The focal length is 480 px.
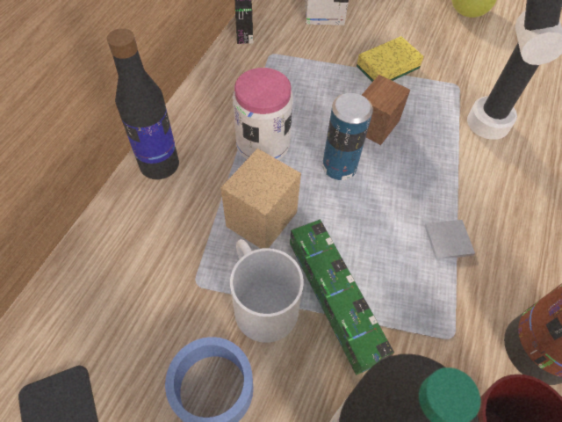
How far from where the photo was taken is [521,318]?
57.4 cm

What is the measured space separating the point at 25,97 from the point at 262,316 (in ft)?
1.848

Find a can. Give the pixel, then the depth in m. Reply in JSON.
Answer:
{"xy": [346, 135], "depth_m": 0.632}

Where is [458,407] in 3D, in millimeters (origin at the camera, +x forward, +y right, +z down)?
(265, 98, 108)

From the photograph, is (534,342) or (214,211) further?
(214,211)

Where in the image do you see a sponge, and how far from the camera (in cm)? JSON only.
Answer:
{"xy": [390, 60], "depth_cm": 82.4}

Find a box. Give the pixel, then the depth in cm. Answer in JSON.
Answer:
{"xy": [261, 199], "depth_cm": 58.5}

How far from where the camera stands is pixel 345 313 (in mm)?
573

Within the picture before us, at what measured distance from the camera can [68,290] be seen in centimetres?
62.1

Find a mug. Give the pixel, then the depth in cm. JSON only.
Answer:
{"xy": [265, 293], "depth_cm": 62.1}

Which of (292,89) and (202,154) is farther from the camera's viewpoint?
(292,89)

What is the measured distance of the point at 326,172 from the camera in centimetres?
72.0

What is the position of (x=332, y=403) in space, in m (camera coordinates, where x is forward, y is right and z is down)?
(0.558, 0.060, 0.224)

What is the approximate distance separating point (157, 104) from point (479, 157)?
49.3 cm

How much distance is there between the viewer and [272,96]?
2.101 feet

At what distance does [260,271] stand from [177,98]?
14.31 inches

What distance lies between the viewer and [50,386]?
55.1cm

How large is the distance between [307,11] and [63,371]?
28.05 inches

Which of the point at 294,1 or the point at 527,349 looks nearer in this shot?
the point at 527,349

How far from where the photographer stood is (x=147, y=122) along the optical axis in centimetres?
61.3

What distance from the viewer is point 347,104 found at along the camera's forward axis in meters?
0.622
